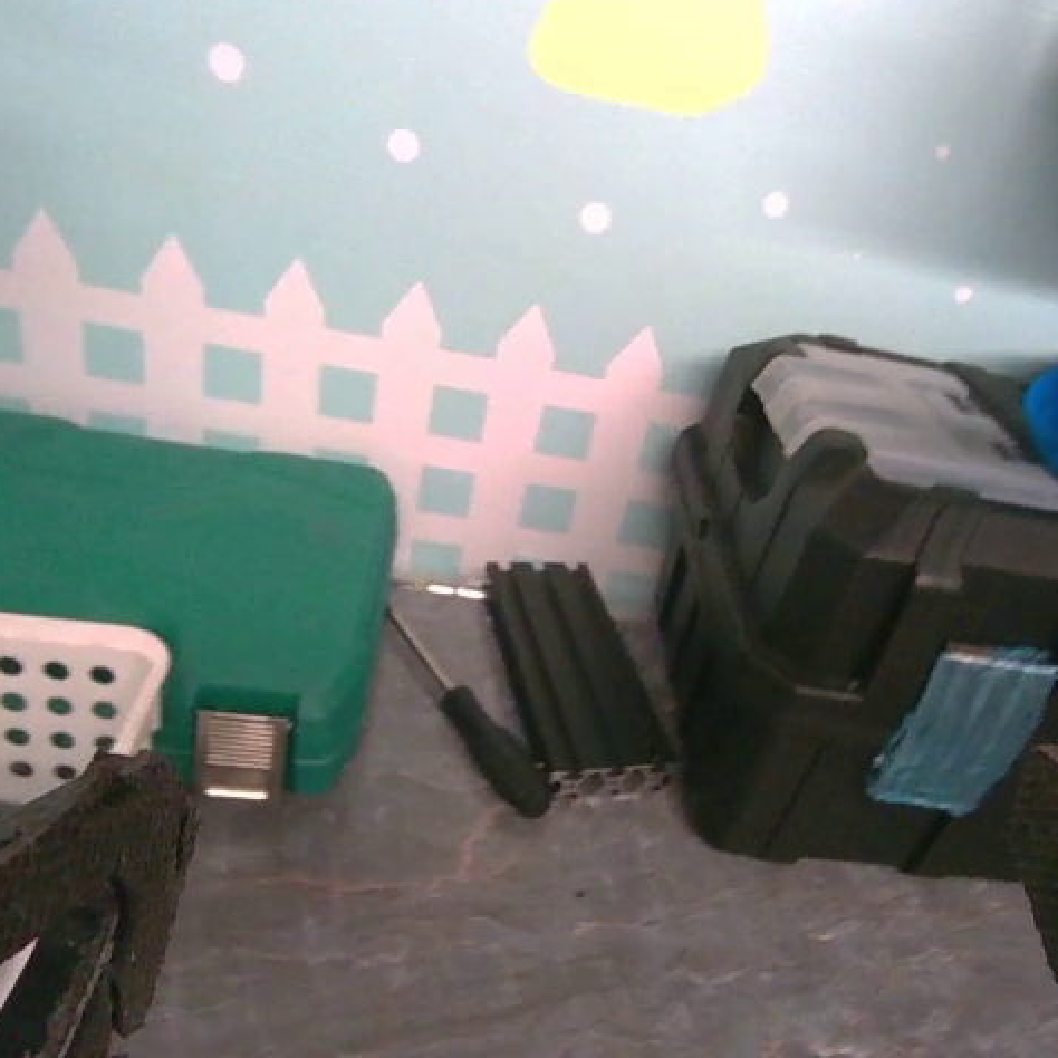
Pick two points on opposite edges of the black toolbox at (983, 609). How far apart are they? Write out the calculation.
Actual size ≈ 23.5 cm
Opposite edges: (983, 371), (983, 873)
Size in pixels = 873 - 371 = 502 px
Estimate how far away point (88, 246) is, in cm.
41.9
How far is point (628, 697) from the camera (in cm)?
43.0
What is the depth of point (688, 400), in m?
0.484
